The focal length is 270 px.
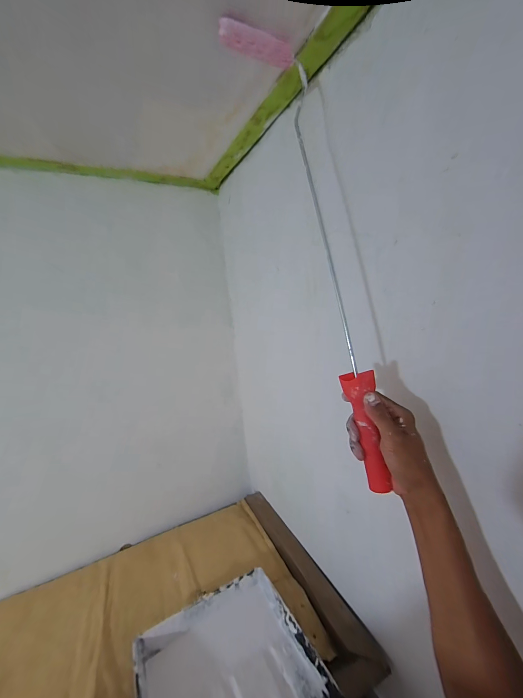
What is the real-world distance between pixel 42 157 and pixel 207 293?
0.52 meters

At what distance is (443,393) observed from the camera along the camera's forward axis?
337 mm

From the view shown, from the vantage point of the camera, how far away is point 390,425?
297 millimetres

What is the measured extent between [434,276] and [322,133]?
30.0 cm

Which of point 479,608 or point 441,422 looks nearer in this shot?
point 479,608

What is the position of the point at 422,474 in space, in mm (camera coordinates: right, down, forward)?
(172, 134, 285)

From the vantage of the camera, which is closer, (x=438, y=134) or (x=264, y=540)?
(x=438, y=134)

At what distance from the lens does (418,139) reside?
12.86 inches

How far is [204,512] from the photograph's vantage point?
100.0cm

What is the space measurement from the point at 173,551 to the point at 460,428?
87.0 cm

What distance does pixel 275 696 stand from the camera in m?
0.47

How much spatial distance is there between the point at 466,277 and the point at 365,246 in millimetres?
147

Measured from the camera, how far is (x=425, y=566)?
11.69 inches

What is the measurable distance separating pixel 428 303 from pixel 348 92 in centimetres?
32.5

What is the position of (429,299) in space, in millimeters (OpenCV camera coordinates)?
(213, -63, 339)

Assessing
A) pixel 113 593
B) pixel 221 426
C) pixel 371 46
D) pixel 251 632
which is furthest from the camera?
pixel 221 426

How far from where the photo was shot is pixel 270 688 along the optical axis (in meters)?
0.48

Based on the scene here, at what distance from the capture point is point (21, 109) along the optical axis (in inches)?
18.12

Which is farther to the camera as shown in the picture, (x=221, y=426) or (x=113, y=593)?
(x=221, y=426)

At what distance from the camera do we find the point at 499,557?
0.31 meters

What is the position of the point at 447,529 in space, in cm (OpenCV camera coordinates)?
(19.5, 18.9, 28.0)

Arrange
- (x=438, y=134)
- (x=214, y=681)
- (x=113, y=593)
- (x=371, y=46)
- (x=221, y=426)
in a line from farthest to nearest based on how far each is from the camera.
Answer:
(x=221, y=426) > (x=113, y=593) > (x=214, y=681) > (x=371, y=46) > (x=438, y=134)

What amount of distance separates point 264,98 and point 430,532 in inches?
27.01
